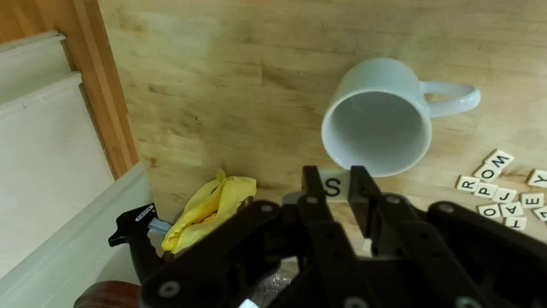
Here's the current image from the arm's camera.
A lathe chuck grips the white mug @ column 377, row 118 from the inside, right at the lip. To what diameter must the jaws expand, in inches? 2.9 inches
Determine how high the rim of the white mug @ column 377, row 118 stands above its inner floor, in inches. 3.5 inches
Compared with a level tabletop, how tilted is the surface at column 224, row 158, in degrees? 0°
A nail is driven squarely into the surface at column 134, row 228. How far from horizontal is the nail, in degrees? 3°
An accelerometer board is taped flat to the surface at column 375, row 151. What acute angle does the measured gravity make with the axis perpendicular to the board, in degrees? 84°
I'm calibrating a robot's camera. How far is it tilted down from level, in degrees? 52°
